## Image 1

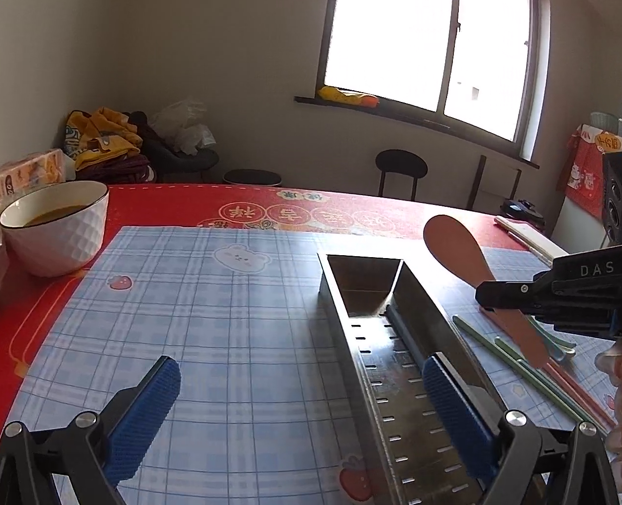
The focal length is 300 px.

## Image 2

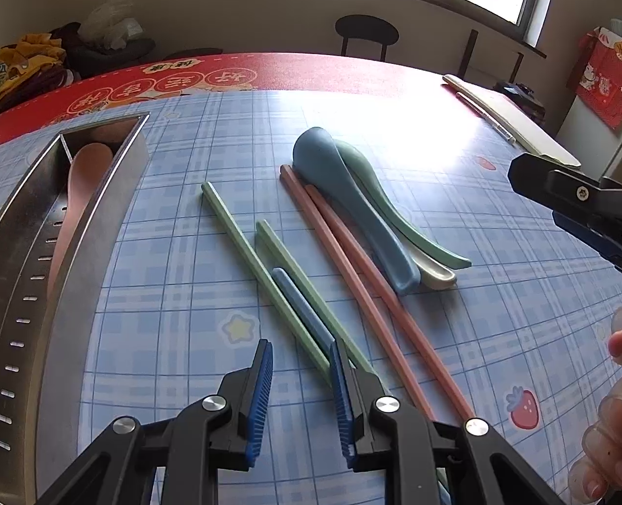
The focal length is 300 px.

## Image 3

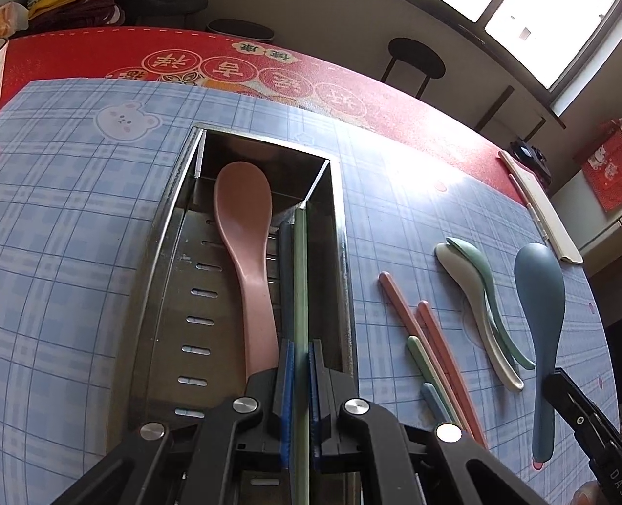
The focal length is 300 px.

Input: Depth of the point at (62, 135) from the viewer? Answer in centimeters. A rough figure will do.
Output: ~17 centimeters
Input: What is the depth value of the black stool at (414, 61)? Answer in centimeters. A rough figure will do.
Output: ~96 centimeters
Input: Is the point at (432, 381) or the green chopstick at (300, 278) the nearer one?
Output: The green chopstick at (300, 278)
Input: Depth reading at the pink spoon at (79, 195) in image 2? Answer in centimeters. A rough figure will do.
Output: ~17 centimeters
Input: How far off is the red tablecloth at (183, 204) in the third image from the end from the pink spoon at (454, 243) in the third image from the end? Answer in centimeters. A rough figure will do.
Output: ~41 centimeters
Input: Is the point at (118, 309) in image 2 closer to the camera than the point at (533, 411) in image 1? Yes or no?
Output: Yes
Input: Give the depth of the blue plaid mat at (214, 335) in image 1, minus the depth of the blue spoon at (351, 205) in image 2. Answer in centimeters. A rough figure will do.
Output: 4 centimeters
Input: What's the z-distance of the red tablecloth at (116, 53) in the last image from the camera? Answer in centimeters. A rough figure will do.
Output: ~26 centimeters
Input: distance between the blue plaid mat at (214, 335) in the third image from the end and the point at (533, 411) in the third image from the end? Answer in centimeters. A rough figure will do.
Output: ~29 centimeters
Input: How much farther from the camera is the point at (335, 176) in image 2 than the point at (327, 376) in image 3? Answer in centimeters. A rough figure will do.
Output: 10 centimeters
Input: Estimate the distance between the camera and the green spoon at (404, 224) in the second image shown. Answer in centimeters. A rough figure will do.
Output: ~18 centimeters
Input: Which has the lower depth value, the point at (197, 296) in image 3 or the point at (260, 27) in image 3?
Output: The point at (197, 296) in image 3
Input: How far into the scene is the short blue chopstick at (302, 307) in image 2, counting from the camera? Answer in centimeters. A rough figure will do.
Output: ~14 centimeters
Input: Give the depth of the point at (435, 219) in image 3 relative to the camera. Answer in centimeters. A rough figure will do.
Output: ~28 centimeters
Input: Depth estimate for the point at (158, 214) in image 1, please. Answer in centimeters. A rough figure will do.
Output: ~41 centimeters
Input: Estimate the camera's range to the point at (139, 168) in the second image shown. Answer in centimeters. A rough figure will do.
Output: ~19 centimeters
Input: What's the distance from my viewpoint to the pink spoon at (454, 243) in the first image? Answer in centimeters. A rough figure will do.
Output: ~22 centimeters
